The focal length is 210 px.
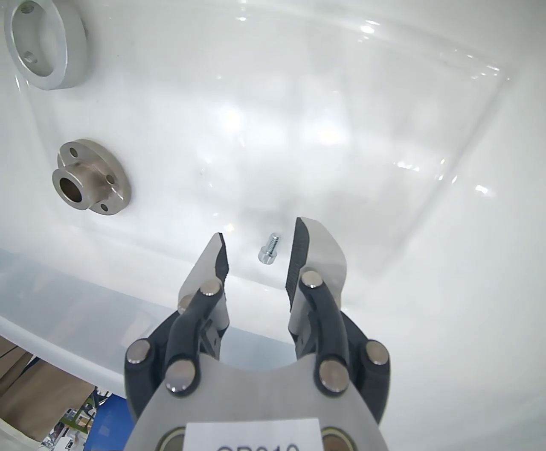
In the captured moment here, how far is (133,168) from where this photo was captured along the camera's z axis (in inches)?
5.88

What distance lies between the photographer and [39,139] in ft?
0.49

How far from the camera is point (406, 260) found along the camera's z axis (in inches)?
5.64

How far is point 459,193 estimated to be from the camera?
4.33 inches

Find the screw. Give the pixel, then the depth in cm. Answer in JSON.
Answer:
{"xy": [269, 249], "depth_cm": 16.2}

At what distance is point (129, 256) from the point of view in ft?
0.68

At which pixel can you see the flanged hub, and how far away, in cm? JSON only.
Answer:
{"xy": [91, 177], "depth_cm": 13.9}

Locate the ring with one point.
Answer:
(44,43)

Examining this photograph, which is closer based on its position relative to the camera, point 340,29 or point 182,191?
point 340,29

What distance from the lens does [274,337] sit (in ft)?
0.75

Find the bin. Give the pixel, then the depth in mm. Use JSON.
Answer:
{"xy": [384, 106], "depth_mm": 98}

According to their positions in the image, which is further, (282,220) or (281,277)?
(281,277)

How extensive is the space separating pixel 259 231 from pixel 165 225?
3.25 inches

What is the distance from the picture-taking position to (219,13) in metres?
0.09

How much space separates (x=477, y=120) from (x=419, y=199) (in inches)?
1.85

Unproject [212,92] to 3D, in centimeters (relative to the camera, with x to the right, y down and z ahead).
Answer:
(-2.9, -7.4, 11.1)

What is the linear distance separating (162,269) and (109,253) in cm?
5.8

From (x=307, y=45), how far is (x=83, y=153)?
0.522 feet

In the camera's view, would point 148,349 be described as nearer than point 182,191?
Yes

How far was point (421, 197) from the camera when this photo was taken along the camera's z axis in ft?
0.39

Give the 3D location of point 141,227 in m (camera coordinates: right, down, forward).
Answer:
(-0.110, 0.002, 0.183)
